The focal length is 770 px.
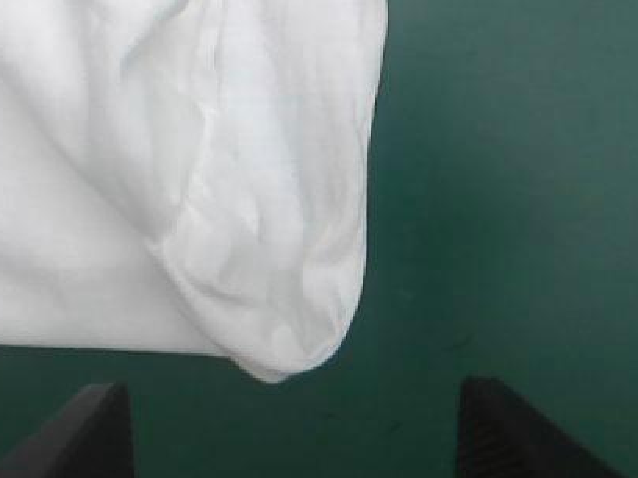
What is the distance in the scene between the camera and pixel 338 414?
0.234m

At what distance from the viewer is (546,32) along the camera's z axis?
0.693 ft

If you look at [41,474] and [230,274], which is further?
[230,274]

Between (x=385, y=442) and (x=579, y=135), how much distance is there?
0.343 ft

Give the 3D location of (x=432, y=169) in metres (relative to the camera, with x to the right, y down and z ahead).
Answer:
(0.032, -0.020, 0.219)

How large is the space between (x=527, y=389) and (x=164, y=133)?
0.419ft

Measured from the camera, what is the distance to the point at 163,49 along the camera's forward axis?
21.2cm

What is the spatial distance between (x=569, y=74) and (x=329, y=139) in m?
0.067

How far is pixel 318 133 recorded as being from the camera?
21.4 centimetres

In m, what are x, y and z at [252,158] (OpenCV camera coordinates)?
(-0.019, -0.023, 0.214)

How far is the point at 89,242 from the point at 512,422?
0.508 feet

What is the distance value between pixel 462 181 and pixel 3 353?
149 millimetres

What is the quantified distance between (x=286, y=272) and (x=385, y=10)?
77 mm

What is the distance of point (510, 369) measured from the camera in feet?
0.746

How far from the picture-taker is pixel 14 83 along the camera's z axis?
8.60 inches

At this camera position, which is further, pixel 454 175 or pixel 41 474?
pixel 454 175

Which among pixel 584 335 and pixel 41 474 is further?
pixel 584 335

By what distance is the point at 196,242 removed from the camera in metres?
0.220

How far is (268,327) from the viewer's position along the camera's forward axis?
220 mm

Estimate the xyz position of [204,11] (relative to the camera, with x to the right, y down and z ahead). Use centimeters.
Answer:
(-3.2, -6.2, 21.0)

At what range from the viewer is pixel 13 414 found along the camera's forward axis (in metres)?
0.241
